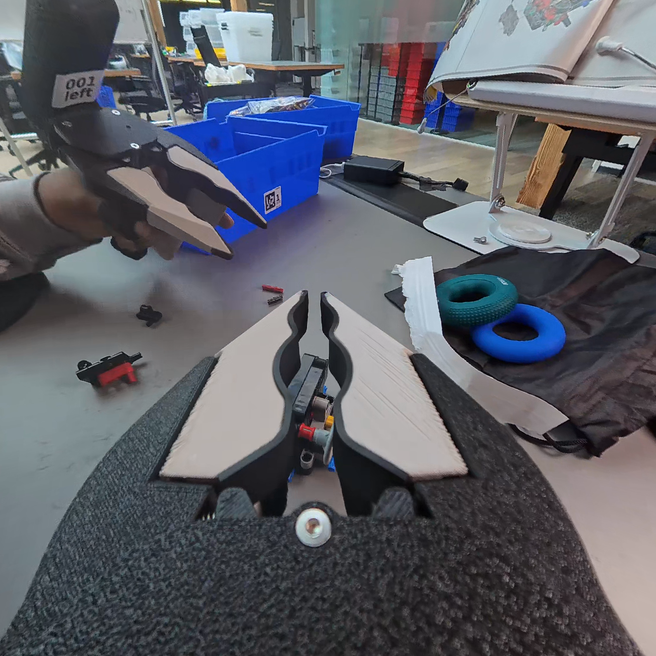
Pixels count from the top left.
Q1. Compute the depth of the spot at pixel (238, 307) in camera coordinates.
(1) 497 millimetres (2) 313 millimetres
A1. (2) 313 millimetres

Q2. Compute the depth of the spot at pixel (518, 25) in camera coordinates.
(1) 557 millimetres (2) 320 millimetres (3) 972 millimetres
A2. (2) 320 millimetres

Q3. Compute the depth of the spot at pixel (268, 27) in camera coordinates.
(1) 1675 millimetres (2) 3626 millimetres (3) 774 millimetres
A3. (2) 3626 millimetres

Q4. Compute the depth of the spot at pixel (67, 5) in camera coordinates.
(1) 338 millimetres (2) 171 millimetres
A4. (2) 171 millimetres

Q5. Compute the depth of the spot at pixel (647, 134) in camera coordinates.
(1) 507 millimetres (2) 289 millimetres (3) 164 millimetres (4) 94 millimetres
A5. (2) 289 millimetres

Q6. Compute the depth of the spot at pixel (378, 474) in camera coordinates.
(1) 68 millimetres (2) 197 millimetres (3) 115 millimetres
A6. (1) 68 millimetres

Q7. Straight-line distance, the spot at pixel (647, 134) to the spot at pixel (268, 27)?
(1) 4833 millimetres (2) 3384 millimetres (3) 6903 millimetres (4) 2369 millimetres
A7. (1) 4833 millimetres

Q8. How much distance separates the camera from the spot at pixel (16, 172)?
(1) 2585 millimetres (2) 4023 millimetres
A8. (1) 2585 millimetres

